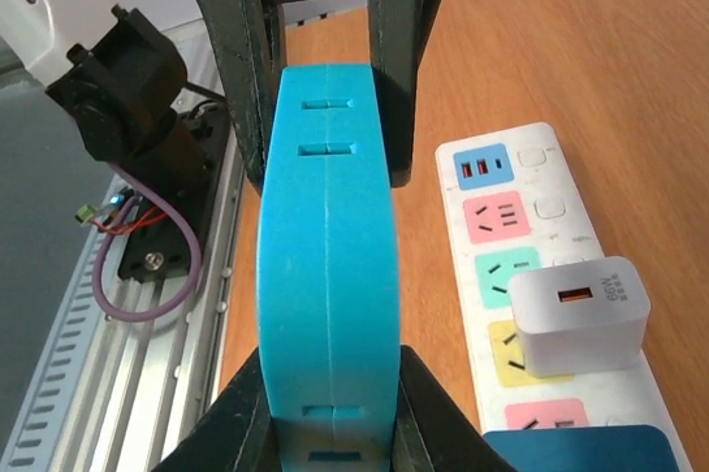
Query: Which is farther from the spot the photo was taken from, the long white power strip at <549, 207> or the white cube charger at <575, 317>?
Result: long white power strip
